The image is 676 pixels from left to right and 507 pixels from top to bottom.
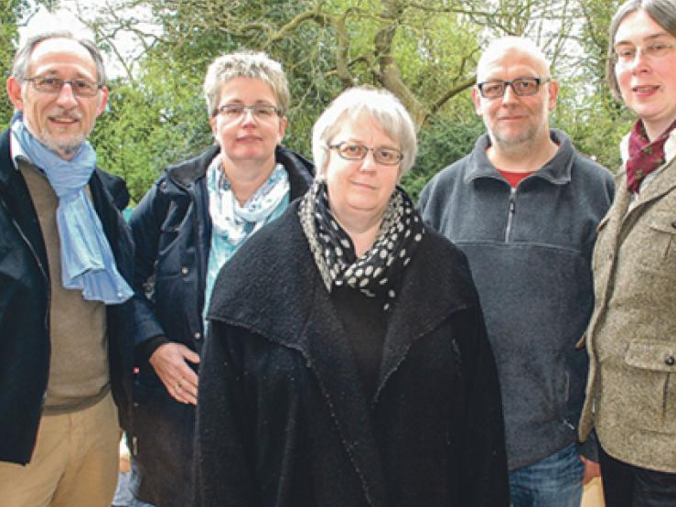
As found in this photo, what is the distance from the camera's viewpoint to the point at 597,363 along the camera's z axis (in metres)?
2.20

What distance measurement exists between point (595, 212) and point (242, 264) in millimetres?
1397

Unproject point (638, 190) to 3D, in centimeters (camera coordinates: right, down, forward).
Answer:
(101, -21, 216)

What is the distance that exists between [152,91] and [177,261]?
31.4 feet

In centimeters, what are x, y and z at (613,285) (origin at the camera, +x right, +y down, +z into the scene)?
(92, 11, 216)

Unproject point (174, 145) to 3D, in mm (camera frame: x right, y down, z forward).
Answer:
(-2606, -1726, 10411)

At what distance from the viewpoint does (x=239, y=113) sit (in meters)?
2.74

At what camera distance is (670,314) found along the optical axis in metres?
1.97

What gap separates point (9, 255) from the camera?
95.4 inches

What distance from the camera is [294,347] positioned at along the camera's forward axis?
2004 mm

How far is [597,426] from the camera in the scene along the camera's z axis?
221 centimetres

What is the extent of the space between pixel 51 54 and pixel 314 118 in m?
7.09

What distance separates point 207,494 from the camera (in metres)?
2.01

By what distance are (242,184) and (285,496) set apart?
4.46ft

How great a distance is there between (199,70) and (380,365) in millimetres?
8886

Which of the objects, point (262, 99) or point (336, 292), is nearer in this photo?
point (336, 292)

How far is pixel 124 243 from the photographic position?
294 cm

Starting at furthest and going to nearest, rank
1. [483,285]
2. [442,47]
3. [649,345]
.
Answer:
1. [442,47]
2. [483,285]
3. [649,345]

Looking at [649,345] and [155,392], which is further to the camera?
[155,392]

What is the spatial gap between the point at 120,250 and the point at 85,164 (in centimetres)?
41

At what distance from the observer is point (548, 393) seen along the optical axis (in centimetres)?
250

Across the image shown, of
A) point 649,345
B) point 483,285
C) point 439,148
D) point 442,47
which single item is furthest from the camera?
point 442,47
